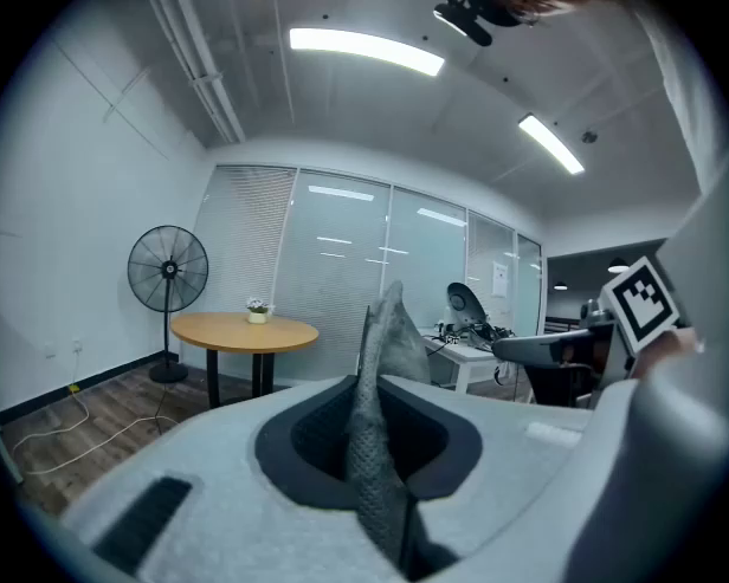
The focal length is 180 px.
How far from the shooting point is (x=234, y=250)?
1.593 meters

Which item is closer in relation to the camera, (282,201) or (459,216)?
(282,201)

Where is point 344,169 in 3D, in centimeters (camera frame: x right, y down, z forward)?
(-22.8, -143.1, 183.9)

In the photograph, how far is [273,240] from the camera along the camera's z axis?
1.678m

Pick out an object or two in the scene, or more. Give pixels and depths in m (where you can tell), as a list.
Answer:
- pedestal fan (168,274)
- round wooden table (245,334): 0.877 m
- bag (369,442)

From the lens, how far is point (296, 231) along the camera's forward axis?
1726 millimetres

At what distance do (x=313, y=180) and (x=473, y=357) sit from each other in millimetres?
2232

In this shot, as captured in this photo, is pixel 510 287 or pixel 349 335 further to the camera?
pixel 510 287

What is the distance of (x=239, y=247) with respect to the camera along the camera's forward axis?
1.603m

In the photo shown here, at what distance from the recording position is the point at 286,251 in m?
1.704

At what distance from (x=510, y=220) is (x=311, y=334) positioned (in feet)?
11.182

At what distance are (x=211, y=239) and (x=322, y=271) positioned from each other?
130.7 centimetres

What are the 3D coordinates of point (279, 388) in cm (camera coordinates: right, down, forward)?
(-87.1, 100.8, 161.2)

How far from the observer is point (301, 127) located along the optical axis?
1716mm

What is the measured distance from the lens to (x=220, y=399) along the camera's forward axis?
115.0 centimetres

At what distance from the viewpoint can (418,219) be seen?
201.3 cm

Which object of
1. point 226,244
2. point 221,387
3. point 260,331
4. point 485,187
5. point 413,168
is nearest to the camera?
point 260,331

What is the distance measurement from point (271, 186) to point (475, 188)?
2.808 meters
